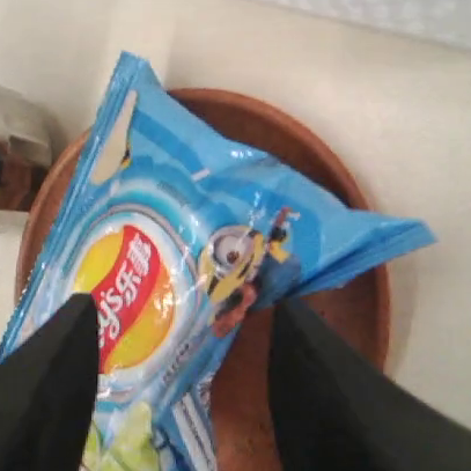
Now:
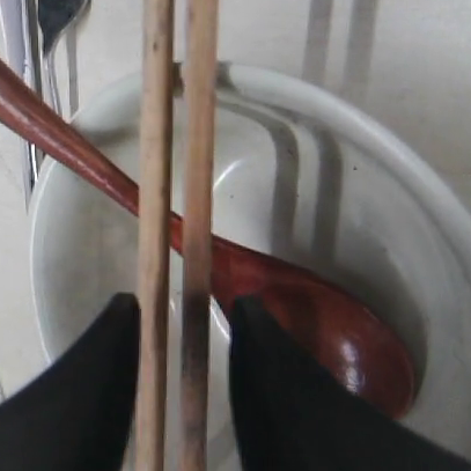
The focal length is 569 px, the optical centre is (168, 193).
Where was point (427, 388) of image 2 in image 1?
out of view
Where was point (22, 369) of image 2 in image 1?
out of view
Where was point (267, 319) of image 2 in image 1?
on the gripper
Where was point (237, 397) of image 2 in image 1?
on the gripper
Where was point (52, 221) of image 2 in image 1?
out of view
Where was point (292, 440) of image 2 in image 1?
on the gripper
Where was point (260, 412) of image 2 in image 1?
on the gripper
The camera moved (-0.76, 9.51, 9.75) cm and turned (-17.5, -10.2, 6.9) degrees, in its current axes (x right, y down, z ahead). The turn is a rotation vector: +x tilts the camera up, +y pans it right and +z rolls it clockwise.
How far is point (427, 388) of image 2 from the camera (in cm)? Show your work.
Same point in image 1: out of view, so can't triangulate
Depth ≈ 14.9 cm
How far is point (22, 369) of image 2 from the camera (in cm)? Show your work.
Same point in image 1: out of view, so can't triangulate
Depth ≈ 28.0 cm
